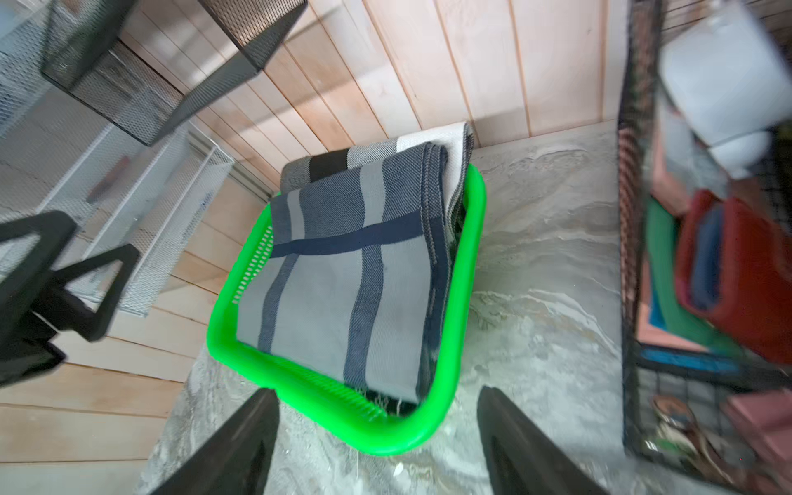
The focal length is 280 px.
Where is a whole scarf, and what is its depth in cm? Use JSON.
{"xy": [342, 279], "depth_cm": 30.5}
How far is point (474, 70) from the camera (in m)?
0.354
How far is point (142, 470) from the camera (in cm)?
53.0
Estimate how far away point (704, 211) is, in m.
0.161
